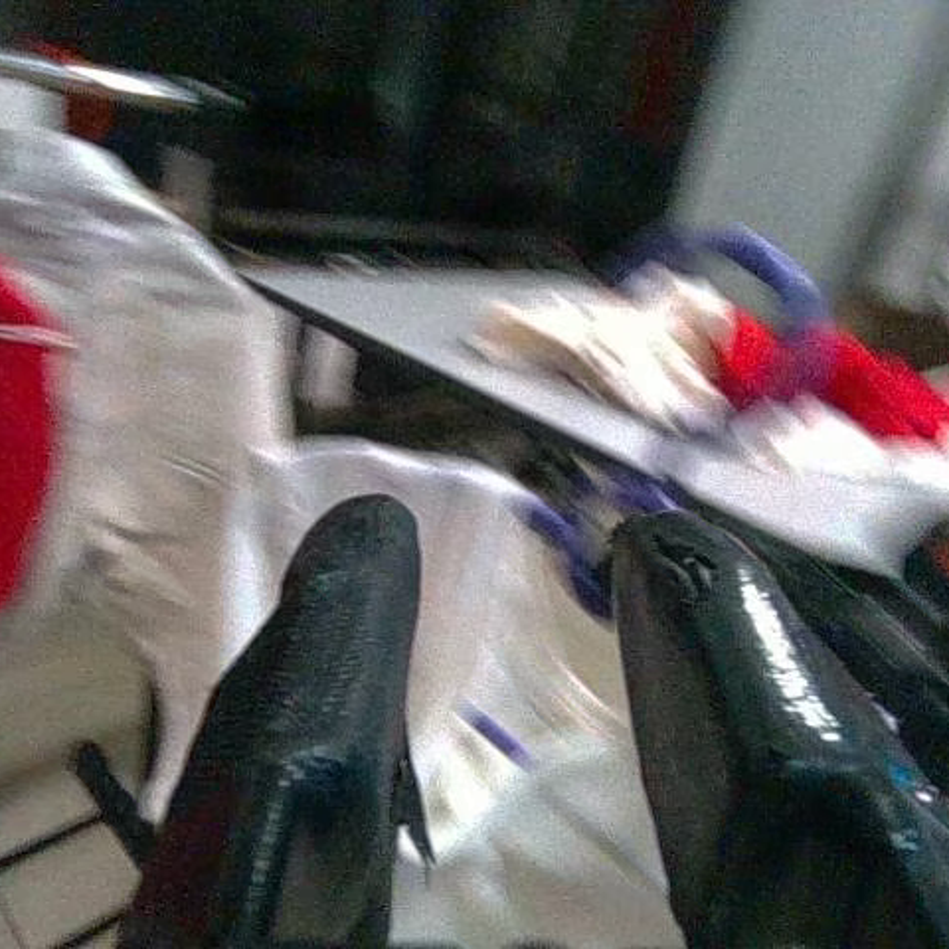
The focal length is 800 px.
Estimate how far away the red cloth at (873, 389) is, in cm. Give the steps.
Actual size ≈ 8.2 cm
Endpoints: (865, 428), (881, 354)
Size in the image = √((881 - 865)² + (428 - 354)²) = 76 px
Distance = focal length × actual size / size in the image = 800 × 8.2 / 76 = 86.3 cm
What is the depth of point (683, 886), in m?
0.071
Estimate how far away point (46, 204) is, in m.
0.591
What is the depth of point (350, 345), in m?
0.812
